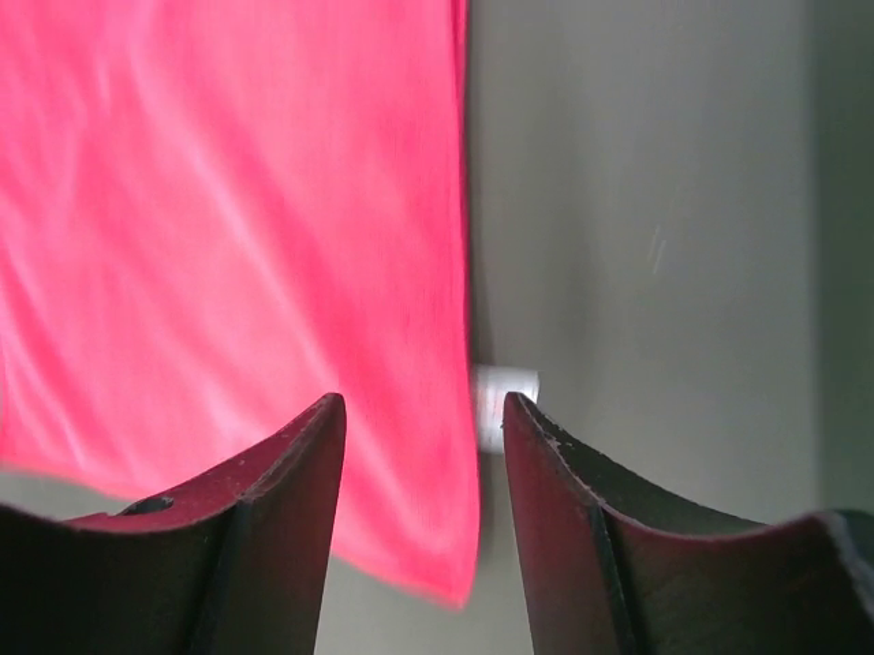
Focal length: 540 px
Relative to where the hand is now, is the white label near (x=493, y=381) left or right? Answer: right
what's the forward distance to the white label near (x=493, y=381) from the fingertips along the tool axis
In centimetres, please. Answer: about 4.3 cm
